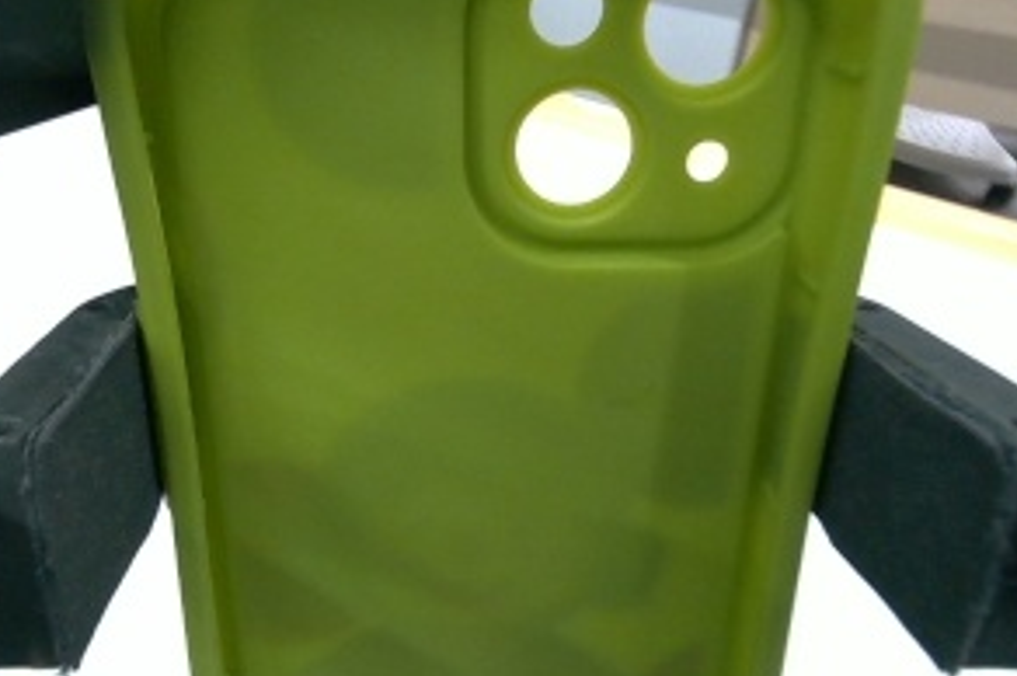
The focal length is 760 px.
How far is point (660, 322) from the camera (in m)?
0.080
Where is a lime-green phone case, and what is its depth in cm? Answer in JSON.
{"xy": [496, 381], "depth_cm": 8.1}
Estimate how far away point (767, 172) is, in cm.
7.4
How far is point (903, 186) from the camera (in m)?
1.701
